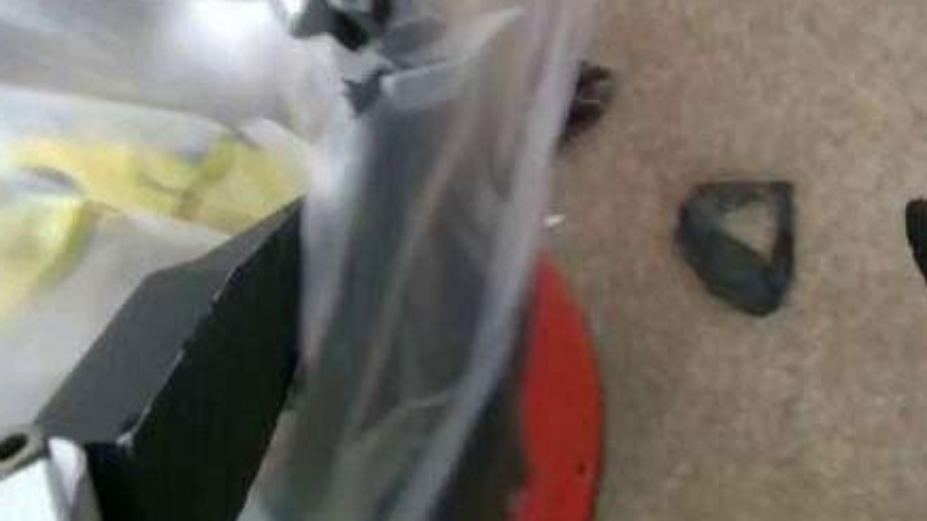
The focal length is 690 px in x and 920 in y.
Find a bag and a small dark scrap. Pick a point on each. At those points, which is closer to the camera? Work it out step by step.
Bag: pixel (188, 11), depth ≈ 13.2 cm
Small dark scrap: pixel (738, 245), depth ≈ 37.0 cm
Depths: 13.2 < 37.0
Answer: bag
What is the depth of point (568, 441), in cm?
35.4
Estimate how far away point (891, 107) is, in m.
0.365
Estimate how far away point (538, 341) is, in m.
0.376
